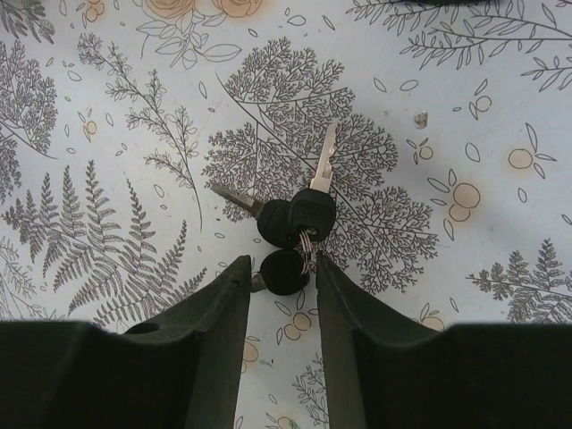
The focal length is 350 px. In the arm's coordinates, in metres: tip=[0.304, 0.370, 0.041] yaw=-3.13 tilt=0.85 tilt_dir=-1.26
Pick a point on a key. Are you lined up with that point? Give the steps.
Key: pixel (271, 214)
Where the gripper would land if lowered vertically: (294, 256)
Gap right in the image ≈ -0.011 m
Gap up in the image ≈ 0.019 m
Image right, in the arm's axes = (cos(yaw), sin(yaw)) = (cos(-3.13), sin(-3.13)) = (-1.000, -0.012)
Image up, in the arm's axes = (-sin(yaw), cos(yaw)) = (0.012, -1.000)
Move = gap right × image right + gap up × image up = -0.011 × (-1.000, -0.012) + 0.019 × (0.012, -1.000) = (0.011, -0.019) m
New position = tip + move = (0.304, 0.370) + (0.011, -0.019) = (0.315, 0.351) m
Length of the move = √(0.011² + (-0.019)²) = 0.022 m
Lined up (within 0.02 m)? 0.022 ≥ 0.02, so no
